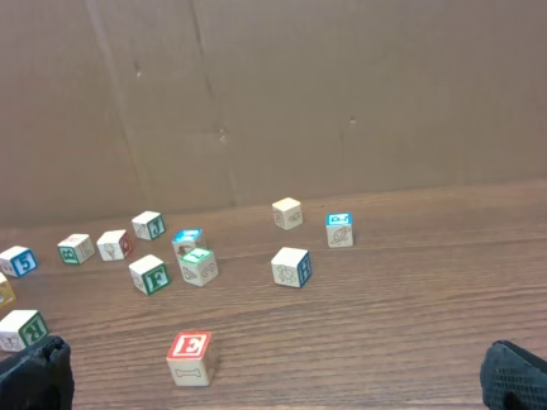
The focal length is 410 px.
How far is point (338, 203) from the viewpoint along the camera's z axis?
1.980ft

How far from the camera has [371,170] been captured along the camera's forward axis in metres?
0.60

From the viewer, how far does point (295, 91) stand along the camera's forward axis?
56.6cm

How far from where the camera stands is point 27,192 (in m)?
0.70

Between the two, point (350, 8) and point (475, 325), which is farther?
point (350, 8)

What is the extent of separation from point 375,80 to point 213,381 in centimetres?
41.8

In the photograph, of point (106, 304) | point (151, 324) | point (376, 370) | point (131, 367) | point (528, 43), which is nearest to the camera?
point (376, 370)

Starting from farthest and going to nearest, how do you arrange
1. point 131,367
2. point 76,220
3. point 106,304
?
point 76,220 > point 106,304 > point 131,367

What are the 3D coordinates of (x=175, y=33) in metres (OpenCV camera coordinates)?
(-0.131, -0.230, 0.555)

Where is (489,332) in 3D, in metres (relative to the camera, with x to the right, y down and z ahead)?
(0.180, 0.106, 0.333)

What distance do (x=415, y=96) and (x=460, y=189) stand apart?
0.489 feet

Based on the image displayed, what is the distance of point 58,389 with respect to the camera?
0.09m

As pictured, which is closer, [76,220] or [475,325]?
[475,325]

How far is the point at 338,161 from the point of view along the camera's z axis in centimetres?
60.0

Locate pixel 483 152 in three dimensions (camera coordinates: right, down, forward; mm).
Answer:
(294, -74, 564)

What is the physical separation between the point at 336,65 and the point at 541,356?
40.5cm

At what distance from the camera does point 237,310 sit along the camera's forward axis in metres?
0.41

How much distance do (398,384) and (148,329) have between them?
9.58 inches

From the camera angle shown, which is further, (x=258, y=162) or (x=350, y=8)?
(x=258, y=162)

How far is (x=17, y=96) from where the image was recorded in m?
0.63

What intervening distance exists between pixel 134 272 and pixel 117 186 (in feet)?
0.82

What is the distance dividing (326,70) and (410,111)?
12.9 cm

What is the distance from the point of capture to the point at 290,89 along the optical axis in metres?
0.56
